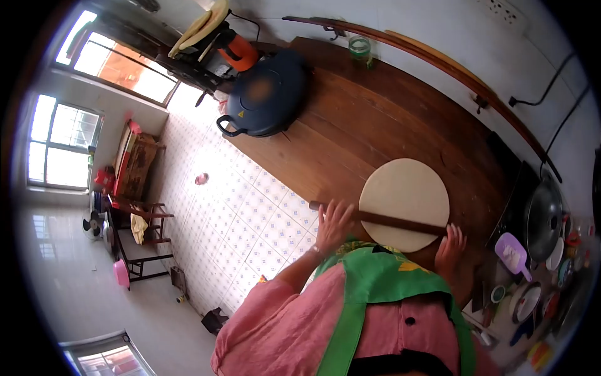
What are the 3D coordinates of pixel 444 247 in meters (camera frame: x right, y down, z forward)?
(0.381, 0.159, 0.455)

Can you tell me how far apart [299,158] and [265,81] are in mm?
297

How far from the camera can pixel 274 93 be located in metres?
0.559

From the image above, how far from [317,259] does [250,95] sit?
0.573 m

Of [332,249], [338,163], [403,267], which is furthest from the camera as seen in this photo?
[338,163]

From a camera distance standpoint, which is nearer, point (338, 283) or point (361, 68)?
point (338, 283)

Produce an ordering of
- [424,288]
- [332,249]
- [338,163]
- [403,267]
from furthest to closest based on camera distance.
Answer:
[338,163]
[332,249]
[403,267]
[424,288]

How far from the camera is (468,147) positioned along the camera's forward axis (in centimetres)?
49.6

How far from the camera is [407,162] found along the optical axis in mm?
534

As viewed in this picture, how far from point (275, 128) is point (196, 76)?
0.761 metres

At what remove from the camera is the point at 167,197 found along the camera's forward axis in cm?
212.5

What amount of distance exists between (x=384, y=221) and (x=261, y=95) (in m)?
0.566

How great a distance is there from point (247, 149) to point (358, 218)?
0.485 metres

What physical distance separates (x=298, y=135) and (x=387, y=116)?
313 mm

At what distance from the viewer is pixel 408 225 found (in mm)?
538

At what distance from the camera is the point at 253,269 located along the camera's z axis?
61.30 inches

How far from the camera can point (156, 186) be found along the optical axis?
2.292 metres

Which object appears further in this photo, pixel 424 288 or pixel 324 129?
pixel 324 129

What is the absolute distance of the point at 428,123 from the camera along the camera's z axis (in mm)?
528

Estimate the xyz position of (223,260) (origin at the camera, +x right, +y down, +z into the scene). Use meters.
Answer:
(-0.903, 0.677, 1.694)

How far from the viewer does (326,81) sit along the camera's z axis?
621 mm

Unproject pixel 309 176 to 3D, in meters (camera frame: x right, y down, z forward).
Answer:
(-0.016, -0.052, 0.632)
